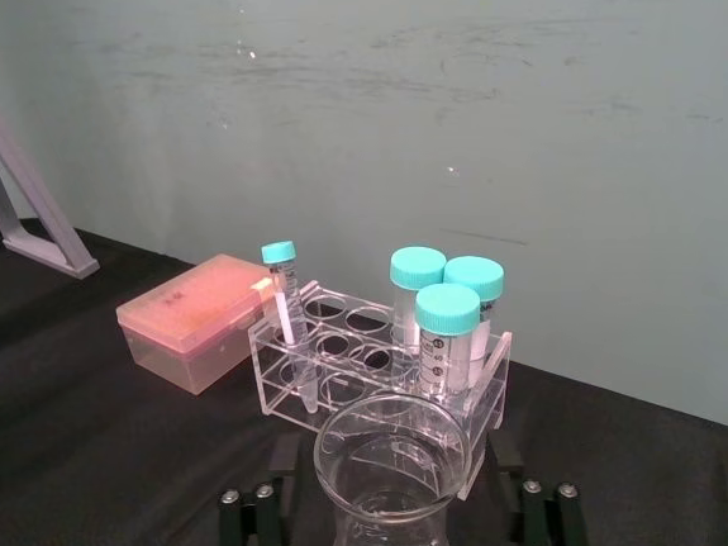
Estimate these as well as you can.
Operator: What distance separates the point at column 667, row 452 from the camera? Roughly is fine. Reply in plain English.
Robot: That's 32cm.
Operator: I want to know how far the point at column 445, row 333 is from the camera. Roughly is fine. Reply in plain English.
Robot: Somewhere near 25cm.
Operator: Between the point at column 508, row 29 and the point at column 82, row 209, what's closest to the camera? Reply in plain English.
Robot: It's the point at column 508, row 29.
